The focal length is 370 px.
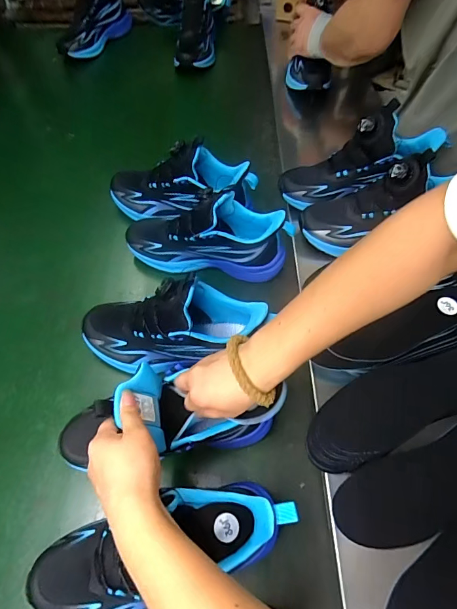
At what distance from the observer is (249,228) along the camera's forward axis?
57.9 cm

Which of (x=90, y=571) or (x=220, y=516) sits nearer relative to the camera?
(x=90, y=571)

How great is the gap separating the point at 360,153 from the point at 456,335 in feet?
0.98

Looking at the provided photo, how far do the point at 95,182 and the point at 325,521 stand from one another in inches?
27.43

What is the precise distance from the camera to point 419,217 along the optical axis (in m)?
0.27

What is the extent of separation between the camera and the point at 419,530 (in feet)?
1.31

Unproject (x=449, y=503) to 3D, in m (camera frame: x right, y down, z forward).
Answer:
(0.244, 0.219, 0.404)

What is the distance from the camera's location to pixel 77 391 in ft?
1.65

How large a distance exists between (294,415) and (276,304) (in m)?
0.19

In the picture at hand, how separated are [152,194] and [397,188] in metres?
0.38

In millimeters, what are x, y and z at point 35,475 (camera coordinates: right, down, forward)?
(-237, 209, 448)

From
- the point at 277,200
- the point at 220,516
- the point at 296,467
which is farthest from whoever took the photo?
the point at 277,200

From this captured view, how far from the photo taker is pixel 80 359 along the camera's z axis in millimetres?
527

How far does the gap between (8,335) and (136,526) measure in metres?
0.43

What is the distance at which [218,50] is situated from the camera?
993 millimetres

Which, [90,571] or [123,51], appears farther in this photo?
[123,51]

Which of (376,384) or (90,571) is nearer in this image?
(90,571)

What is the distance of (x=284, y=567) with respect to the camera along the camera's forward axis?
403 millimetres

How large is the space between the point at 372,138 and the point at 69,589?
0.66m

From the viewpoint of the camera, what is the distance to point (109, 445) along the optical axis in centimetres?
30.3

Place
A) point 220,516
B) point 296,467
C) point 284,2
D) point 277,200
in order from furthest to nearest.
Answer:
point 284,2 → point 277,200 → point 296,467 → point 220,516

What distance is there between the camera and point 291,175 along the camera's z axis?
0.62 m

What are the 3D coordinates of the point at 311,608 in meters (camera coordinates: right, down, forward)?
(0.086, 0.317, 0.382)
